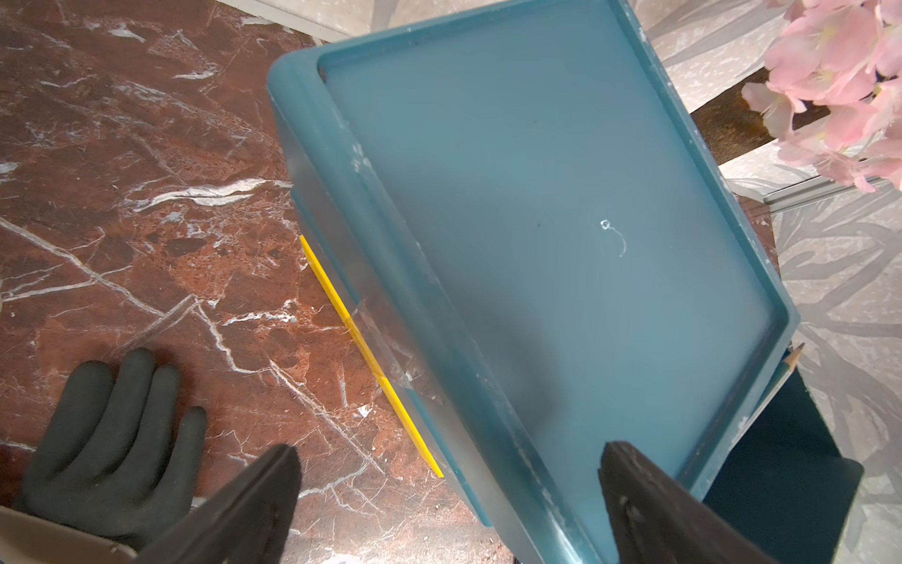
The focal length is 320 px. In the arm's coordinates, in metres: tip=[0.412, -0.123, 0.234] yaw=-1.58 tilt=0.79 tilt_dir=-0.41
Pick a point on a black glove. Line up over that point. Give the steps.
Black glove: at (104, 482)
Spot straight below the gripper: (361, 395)
Error right in the picture ≈ -0.165 m
Error up in the picture ≈ -0.044 m
Picture right, in the arm's axes = (cos(yaw), sin(yaw)) = (cos(-1.58), sin(-1.58)) = (-0.009, -1.000)
Picture up, in the arm's axes = (-sin(yaw), cos(yaw)) = (1.000, -0.009)
Move = error right * picture right + error up * picture up = -0.165 * (-0.009, -1.000) + (-0.044) * (1.000, -0.009) = (-0.043, 0.165) m
New position = tip + move = (0.412, -0.123) + (-0.043, 0.165) = (0.369, 0.042) m
Length of the move = sqrt((-0.043)^2 + 0.165^2) = 0.171 m
Lined up before moving (within 0.02 m)? 0.171 >= 0.02, so no
